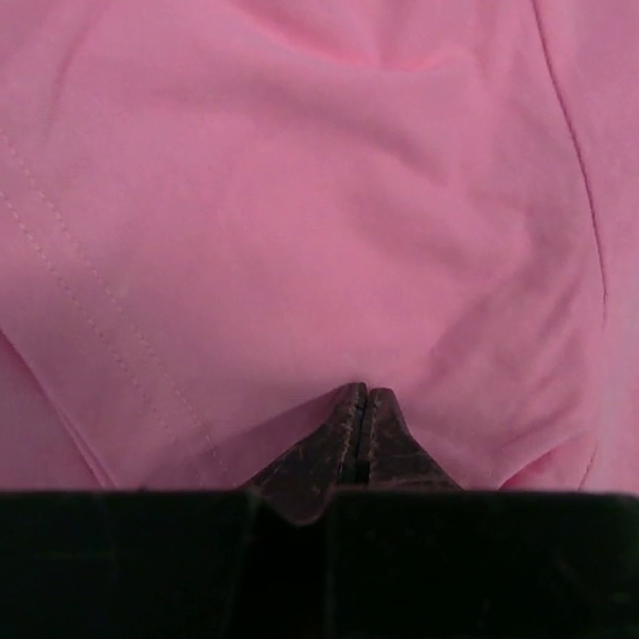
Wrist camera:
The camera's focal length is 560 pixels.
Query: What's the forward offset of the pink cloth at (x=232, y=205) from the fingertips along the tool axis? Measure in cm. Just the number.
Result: 3.5
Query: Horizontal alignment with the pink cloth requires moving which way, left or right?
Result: left
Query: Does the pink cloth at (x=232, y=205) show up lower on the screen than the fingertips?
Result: no
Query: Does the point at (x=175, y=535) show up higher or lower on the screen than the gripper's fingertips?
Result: lower
